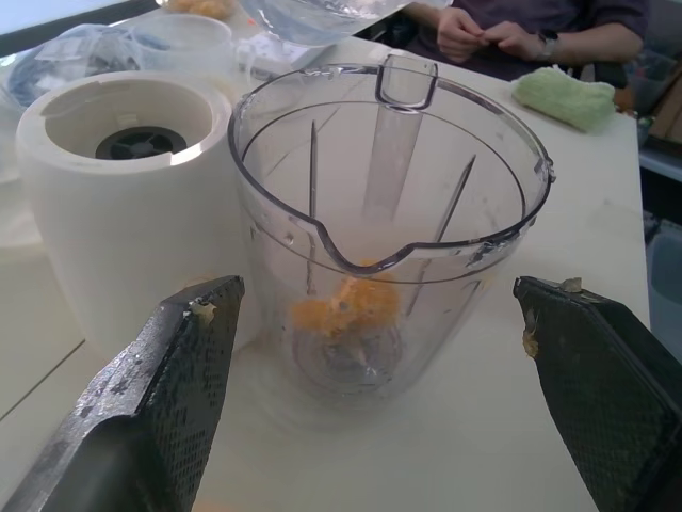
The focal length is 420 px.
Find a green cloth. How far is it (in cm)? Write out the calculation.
Pixel: (581, 104)
Edge pixels: (515, 82), (611, 112)
Size in pixels = √((611 - 515)² + (112 - 82)²) = 101 px
True size ≈ 13.7 cm
Depth = focal length · true size / size in pixels = 420 · 13.7 / 101 = 57.0 cm
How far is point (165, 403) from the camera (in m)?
0.06
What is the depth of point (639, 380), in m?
0.06
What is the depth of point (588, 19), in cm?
96.4
